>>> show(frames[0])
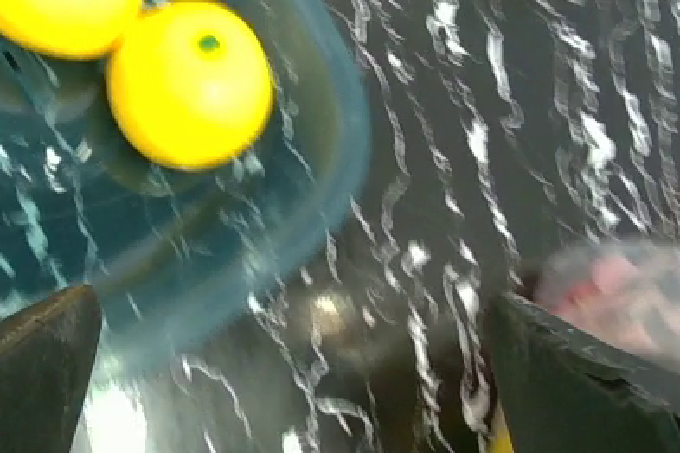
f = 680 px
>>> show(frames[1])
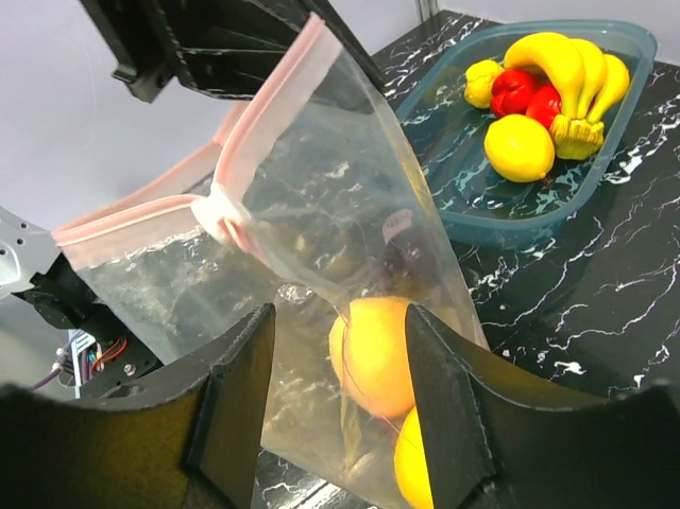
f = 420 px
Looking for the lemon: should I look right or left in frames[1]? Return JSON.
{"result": "right"}
